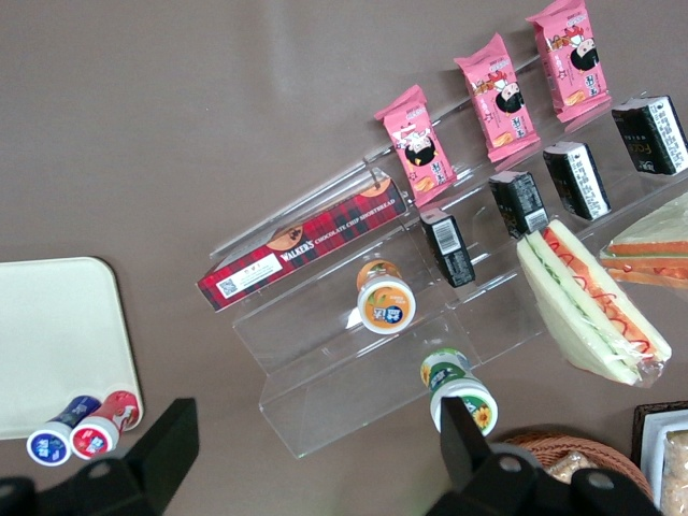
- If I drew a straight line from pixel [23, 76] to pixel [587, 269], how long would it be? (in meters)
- My estimate is 0.665 m.
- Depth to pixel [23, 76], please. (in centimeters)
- It's 50.2 cm away.
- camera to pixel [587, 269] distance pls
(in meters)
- I'd say 0.361 m.
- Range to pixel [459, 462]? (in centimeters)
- It's roughly 11.1 cm from the lens.
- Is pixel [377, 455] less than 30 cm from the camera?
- No
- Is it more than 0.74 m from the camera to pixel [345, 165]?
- No
